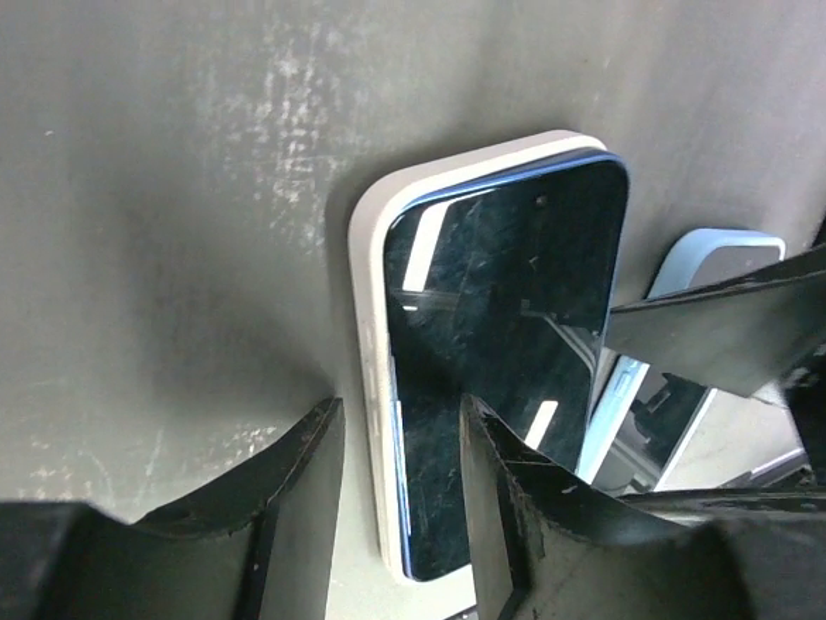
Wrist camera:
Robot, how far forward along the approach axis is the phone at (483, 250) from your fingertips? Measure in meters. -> 0.020
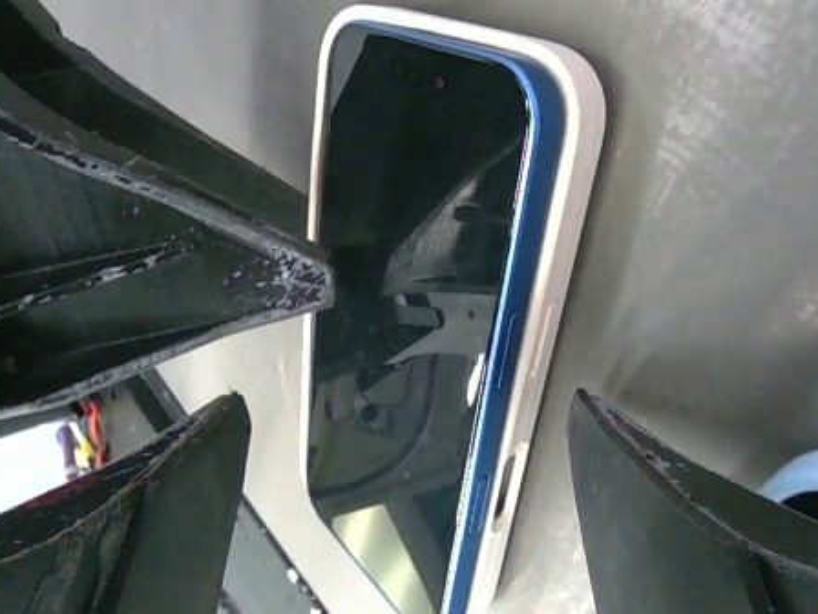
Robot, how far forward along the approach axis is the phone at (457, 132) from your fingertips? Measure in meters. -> 0.037
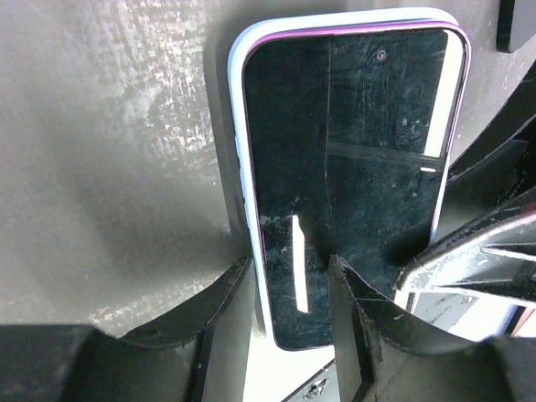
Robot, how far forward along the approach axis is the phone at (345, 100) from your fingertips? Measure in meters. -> 0.022
